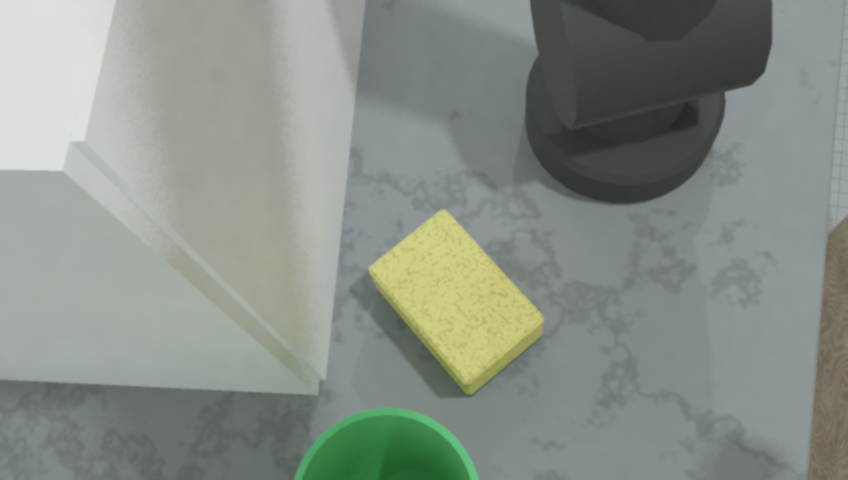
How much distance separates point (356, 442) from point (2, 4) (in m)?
0.241

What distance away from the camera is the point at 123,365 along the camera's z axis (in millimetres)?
446

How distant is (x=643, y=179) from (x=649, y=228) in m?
0.038

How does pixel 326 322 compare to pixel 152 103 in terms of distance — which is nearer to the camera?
pixel 152 103

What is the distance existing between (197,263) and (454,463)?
0.159m

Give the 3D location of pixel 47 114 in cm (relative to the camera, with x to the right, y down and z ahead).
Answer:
(-9.5, -3.2, 21.7)

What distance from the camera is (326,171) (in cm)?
48.2

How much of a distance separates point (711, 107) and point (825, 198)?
0.088m

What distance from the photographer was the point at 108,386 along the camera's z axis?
19.91 inches

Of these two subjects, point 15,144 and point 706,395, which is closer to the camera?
point 15,144

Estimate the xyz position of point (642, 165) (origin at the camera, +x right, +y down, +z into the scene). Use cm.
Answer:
(12.4, -4.2, 48.6)

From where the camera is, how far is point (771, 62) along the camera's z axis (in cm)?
54.0

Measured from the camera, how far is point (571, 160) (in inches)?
19.35

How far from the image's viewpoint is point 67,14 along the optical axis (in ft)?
0.749

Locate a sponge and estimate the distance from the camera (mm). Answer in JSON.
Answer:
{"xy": [457, 302], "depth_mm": 462}

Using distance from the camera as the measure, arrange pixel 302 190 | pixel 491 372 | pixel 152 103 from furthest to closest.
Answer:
pixel 491 372 > pixel 302 190 > pixel 152 103

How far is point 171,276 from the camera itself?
290 millimetres

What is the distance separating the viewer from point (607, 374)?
1.578 feet
